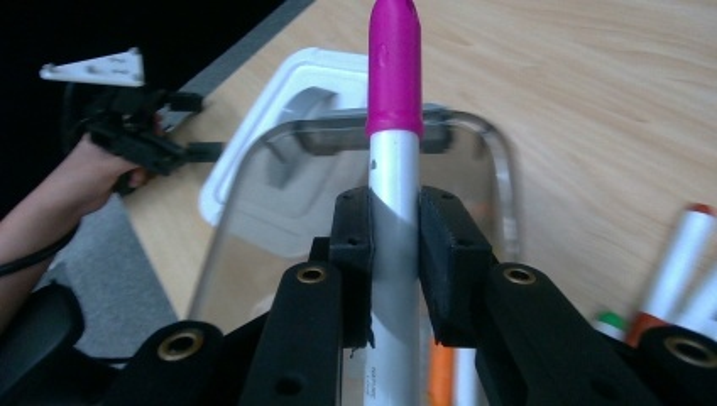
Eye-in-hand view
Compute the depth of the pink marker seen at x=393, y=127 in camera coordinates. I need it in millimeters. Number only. 102
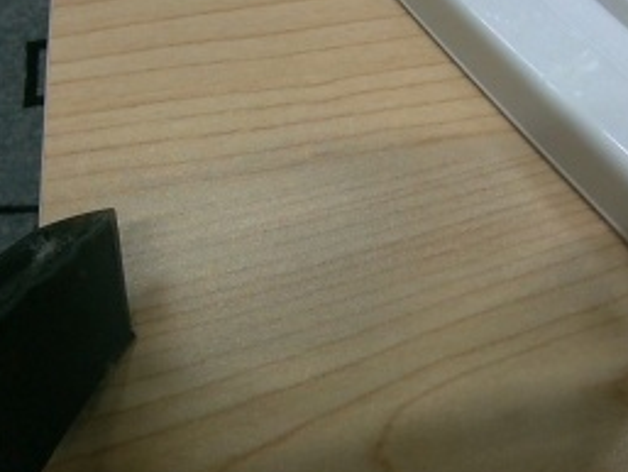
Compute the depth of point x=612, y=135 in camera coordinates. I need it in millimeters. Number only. 103
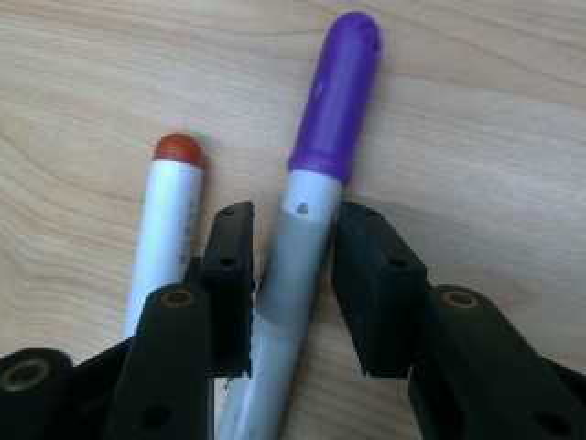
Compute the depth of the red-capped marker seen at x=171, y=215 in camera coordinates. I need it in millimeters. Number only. 107
